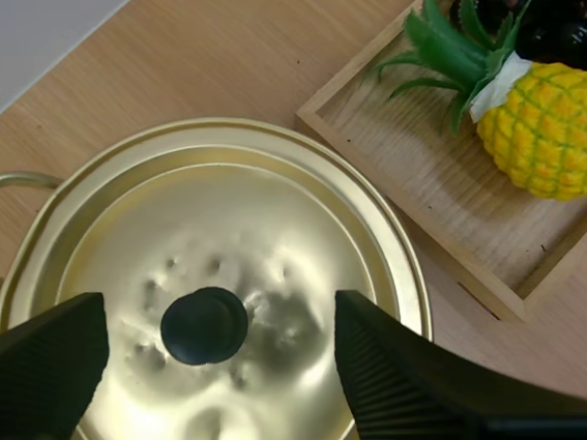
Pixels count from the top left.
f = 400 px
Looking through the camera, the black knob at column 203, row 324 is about 0.129 meters away.
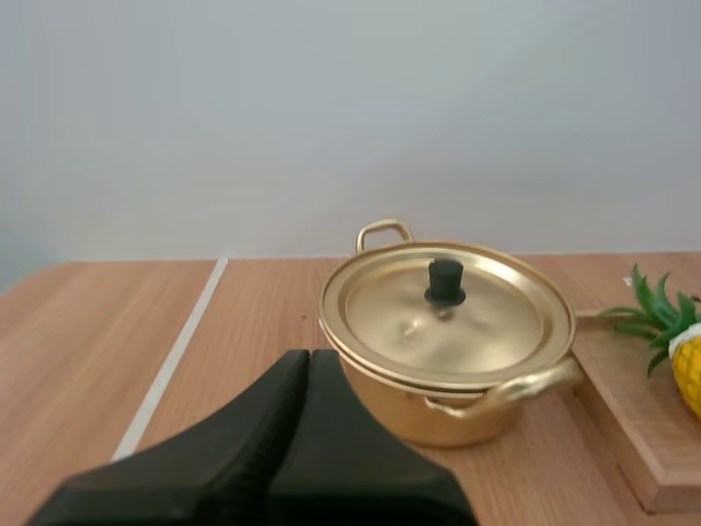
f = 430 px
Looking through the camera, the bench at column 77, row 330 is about 0.388 meters away.
